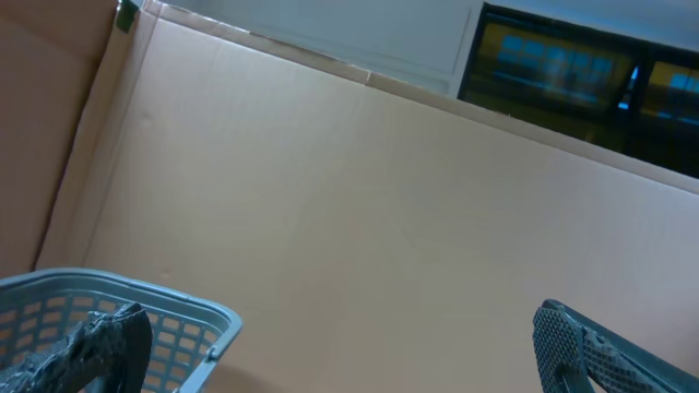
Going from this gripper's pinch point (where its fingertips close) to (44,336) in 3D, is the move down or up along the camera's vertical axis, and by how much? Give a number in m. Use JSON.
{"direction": "down", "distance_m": 0.177}

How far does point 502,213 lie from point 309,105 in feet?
1.569

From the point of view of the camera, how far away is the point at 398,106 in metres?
0.768

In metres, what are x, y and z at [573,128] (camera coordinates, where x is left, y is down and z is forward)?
(-1.504, -0.464, 2.361)

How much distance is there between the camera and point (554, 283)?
2.484ft

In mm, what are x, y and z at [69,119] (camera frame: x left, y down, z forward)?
(533, -148, 665)

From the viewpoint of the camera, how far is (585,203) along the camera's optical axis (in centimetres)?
76.3

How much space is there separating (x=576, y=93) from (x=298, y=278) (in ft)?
8.046

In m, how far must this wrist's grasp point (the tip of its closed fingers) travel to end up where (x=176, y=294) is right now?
0.570

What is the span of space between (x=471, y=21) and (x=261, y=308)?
2.429 meters

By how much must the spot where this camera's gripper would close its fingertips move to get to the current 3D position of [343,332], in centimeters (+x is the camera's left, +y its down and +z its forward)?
(1.3, 25.4, 65.7)

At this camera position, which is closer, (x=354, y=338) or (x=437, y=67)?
(x=354, y=338)

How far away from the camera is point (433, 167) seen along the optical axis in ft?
2.506

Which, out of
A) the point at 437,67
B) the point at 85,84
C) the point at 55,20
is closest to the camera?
the point at 55,20

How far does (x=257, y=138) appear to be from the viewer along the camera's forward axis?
2.513 ft

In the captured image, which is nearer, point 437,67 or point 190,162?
point 190,162

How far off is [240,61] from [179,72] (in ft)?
0.447

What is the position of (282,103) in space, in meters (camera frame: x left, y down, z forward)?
(0.147, -0.204, 0.768)

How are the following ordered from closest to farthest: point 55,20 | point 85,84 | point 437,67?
point 55,20 → point 85,84 → point 437,67

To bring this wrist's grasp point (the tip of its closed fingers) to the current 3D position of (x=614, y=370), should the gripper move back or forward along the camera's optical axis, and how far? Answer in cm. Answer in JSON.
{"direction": "back", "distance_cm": 3.4}

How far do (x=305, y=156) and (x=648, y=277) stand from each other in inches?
30.94

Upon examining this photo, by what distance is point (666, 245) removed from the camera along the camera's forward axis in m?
0.760

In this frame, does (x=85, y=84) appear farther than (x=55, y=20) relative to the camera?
Yes

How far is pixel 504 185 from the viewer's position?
76.3 cm

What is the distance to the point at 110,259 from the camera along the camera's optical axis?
2.483 ft

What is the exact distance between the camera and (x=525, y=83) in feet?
7.872

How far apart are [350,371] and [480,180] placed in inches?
19.44
